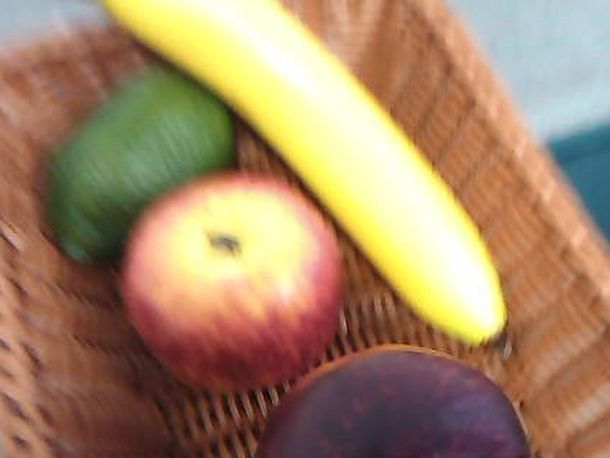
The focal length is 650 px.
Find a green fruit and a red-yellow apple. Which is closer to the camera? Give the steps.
Green fruit: at (163, 131), depth ~ 23.0 cm
Red-yellow apple: at (233, 280), depth ~ 19.1 cm
Compare the depths: 19.1 < 23.0
Answer: red-yellow apple
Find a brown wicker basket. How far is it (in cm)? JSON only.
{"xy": [108, 444], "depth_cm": 20.9}
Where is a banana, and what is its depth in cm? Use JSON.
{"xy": [223, 30], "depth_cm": 22.0}
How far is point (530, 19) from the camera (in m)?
0.356
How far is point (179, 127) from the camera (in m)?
0.232
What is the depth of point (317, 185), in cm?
23.7
